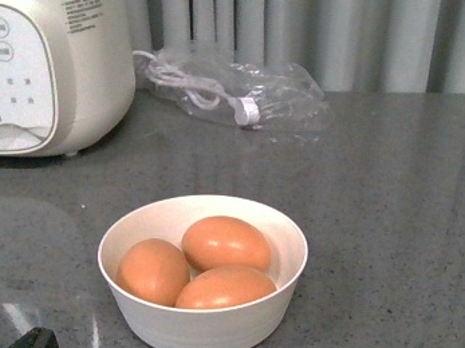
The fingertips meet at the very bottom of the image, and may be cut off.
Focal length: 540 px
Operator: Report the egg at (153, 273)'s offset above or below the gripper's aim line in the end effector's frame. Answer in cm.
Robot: Move 10.0 cm down.
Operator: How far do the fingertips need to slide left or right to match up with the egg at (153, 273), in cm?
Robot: Close to 4.5 cm to the left.
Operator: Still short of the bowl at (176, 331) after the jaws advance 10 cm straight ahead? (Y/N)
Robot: Y.
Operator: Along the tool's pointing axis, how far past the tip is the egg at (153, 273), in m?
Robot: About 0.164 m.
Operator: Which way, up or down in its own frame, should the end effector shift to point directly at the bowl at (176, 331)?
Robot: It's down in the gripper's frame.
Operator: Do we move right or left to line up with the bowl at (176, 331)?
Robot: Left, I think.
